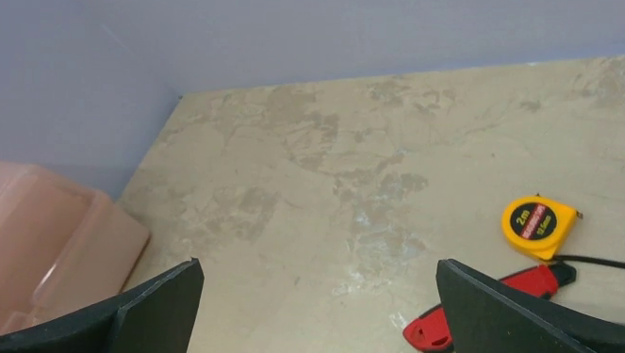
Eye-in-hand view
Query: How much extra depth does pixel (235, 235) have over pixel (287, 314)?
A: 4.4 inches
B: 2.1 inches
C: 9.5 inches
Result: A
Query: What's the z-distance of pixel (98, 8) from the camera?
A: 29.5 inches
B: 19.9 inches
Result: A
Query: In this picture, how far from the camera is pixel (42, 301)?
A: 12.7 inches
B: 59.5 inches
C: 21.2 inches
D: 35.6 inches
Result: C
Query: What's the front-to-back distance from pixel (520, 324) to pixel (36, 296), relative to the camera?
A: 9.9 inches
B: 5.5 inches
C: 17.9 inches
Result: C
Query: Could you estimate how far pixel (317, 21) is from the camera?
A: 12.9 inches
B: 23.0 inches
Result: B
